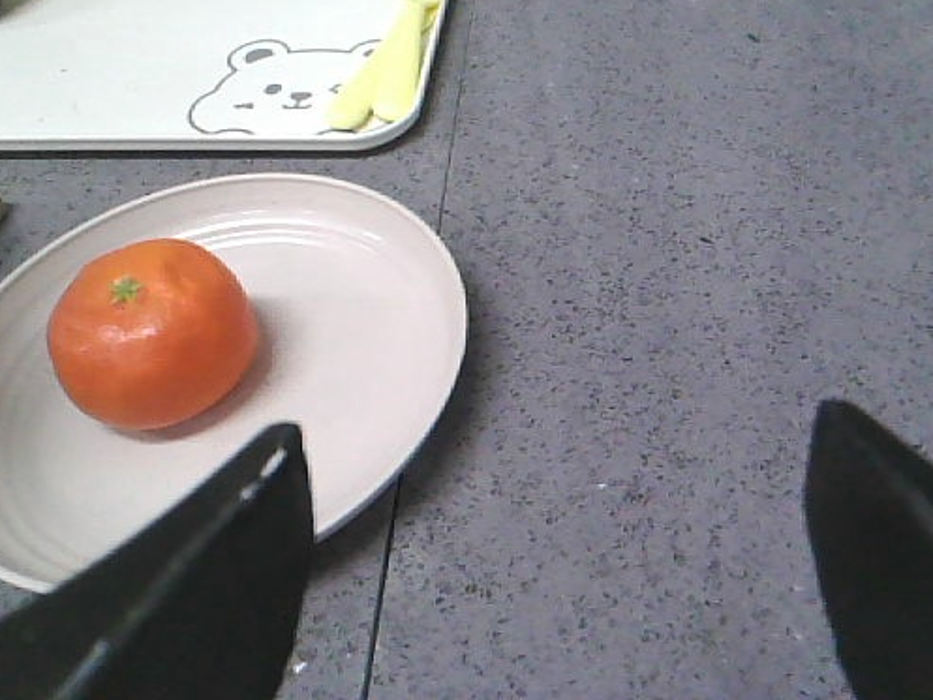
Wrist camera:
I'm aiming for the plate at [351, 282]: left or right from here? Left
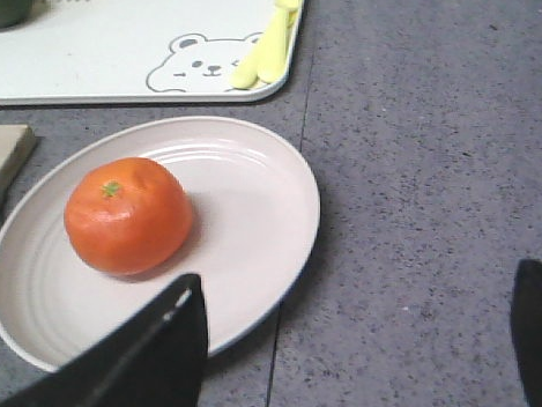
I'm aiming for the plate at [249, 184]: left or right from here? Left
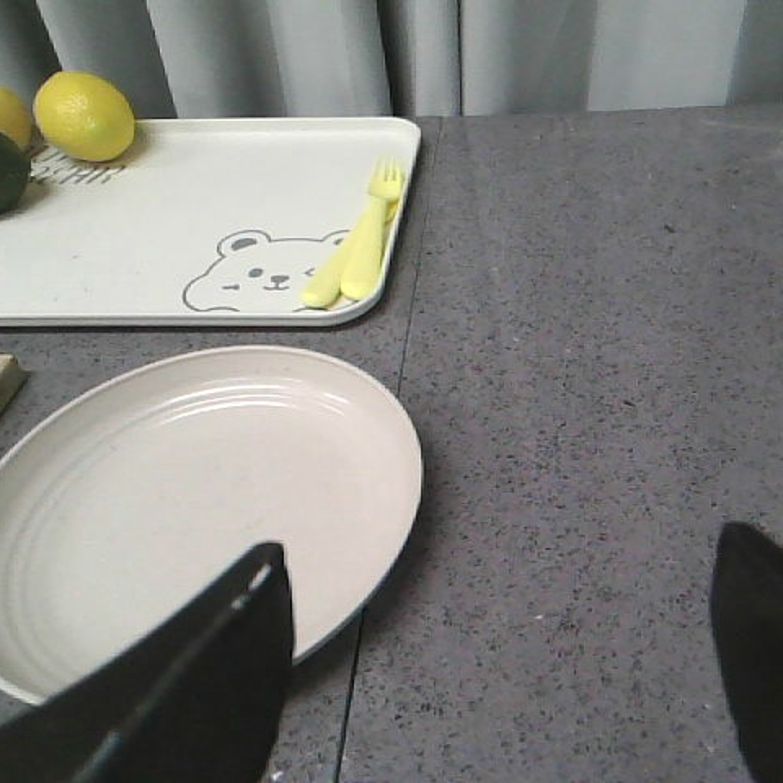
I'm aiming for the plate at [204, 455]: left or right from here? Left
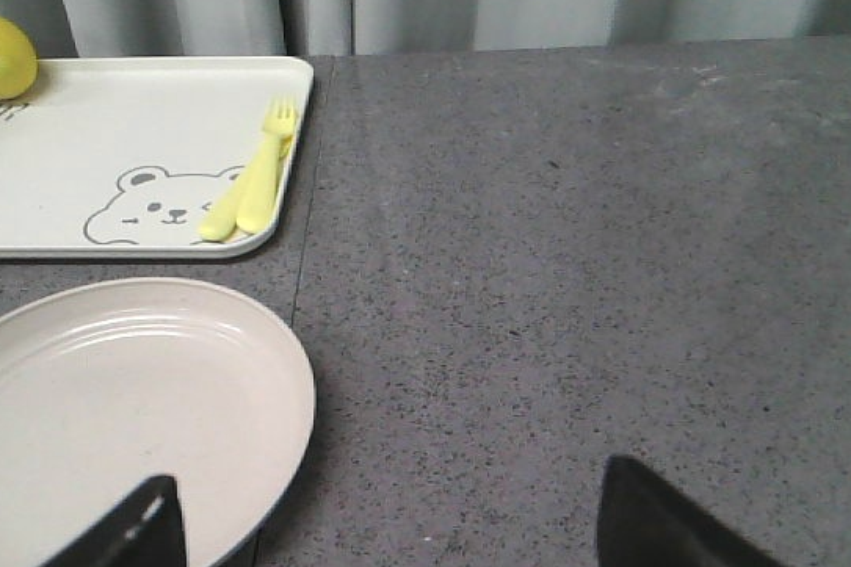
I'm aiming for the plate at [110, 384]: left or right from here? Left
